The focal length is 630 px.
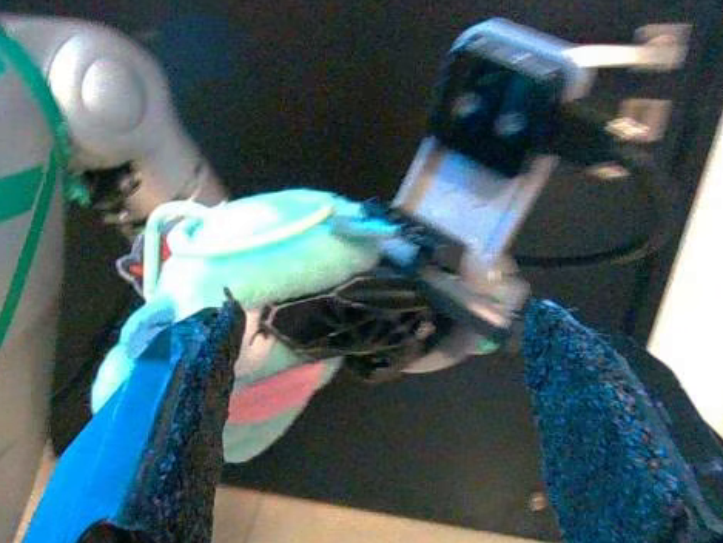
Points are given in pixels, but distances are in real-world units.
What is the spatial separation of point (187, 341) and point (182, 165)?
304 mm

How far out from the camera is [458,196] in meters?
0.23

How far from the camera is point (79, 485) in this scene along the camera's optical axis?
0.07 m

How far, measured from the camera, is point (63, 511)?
2.64 inches

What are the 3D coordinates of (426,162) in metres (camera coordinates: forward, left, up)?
(0.233, -0.024, 0.041)

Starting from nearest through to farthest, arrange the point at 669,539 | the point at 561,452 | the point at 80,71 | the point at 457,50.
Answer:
the point at 669,539, the point at 561,452, the point at 457,50, the point at 80,71

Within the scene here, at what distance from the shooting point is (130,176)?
1.140 ft

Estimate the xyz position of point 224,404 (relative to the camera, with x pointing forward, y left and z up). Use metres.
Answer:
(0.096, 0.021, -0.020)

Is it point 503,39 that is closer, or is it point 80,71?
point 503,39

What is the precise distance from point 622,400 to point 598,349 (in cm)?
1.1

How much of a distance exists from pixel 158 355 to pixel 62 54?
265 mm

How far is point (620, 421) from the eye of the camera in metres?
0.08

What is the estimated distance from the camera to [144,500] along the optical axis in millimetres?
69

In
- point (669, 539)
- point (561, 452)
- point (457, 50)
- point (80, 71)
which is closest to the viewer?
point (669, 539)

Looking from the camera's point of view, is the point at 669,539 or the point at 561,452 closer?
the point at 669,539

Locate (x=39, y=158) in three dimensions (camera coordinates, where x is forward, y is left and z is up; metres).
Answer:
(0.269, 0.143, 0.050)

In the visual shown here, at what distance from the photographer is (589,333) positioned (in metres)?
0.10

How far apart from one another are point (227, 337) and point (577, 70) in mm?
164

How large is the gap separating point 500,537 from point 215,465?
93.2cm

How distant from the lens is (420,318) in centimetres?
21.0

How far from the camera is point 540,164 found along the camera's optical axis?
0.22 metres

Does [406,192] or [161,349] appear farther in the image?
[406,192]
